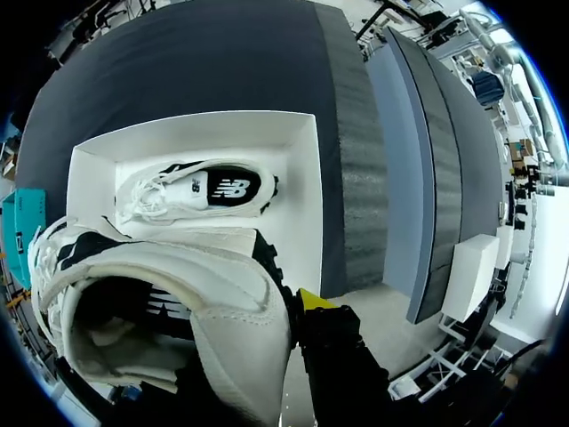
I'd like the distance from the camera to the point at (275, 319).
Approximately 7.2 cm.
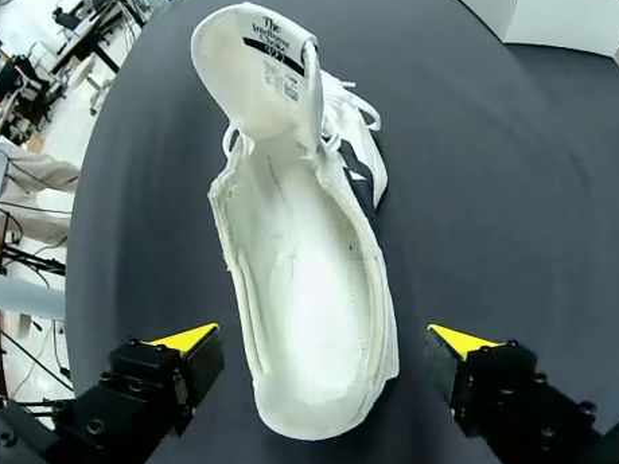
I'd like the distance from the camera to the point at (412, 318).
Approximately 19.5 cm.
